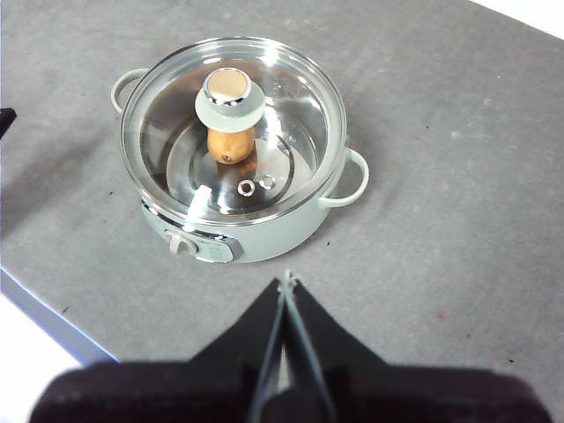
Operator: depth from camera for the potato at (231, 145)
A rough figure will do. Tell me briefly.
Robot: Its depth is about 44cm.
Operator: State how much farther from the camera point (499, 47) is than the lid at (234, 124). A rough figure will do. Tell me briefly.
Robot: It's 27cm deeper.
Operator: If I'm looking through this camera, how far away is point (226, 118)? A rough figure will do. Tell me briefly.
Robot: That's 39cm.
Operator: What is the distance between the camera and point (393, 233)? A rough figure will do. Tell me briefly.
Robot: 52cm or so.
